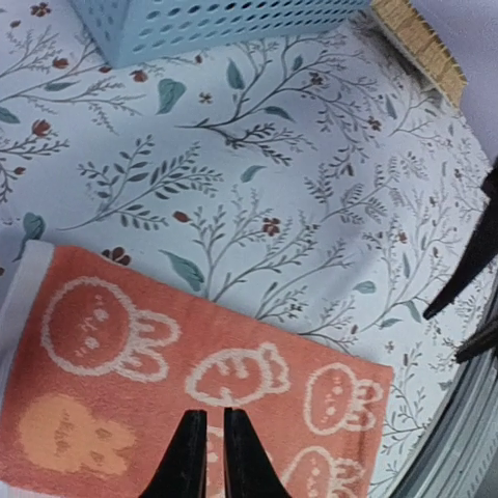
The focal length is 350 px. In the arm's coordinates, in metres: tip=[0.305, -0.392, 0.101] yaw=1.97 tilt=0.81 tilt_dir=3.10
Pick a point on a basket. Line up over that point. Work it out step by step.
Basket: at (133, 31)
Where the gripper would land: (149, 386)
Gap right in the picture ≈ -0.031 m
Gap up in the picture ≈ 0.192 m
Picture right, in the arm's axes = (cos(yaw), sin(yaw)) = (cos(1.97), sin(1.97)) = (-0.389, 0.921)
Picture up, in the arm's axes = (-sin(yaw), cos(yaw)) = (-0.921, -0.389)
Move = gap right × picture right + gap up × picture up = -0.031 × (-0.389, 0.921) + 0.192 × (-0.921, -0.389) = (-0.165, -0.103) m
New position = tip + move = (0.305, -0.392) + (-0.165, -0.103) = (0.140, -0.495) m
Length of the move = √((-0.165)² + (-0.103)²) = 0.195 m
Lined up to begin with (within 0.02 m)? 0.195 ≥ 0.02, so no
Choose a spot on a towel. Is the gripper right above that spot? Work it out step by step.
Towel: at (104, 353)
Where the gripper would land: (149, 386)
Gap right in the picture ≈ -0.023 m
Gap up in the picture ≈ 0.016 m
Picture right, in the arm's axes = (cos(yaw), sin(yaw)) = (cos(1.97), sin(1.97)) = (-0.389, 0.921)
Picture up, in the arm's axes = (-sin(yaw), cos(yaw)) = (-0.921, -0.389)
Move = gap right × picture right + gap up × picture up = -0.023 × (-0.389, 0.921) + 0.016 × (-0.921, -0.389) = (-0.006, -0.027) m
New position = tip + move = (0.305, -0.392) + (-0.006, -0.027) = (0.299, -0.419) m
Length of the move = √((-0.006)² + (-0.027)²) = 0.028 m
Lined up (within 0.02 m)? 0.028 ≥ 0.02, so no
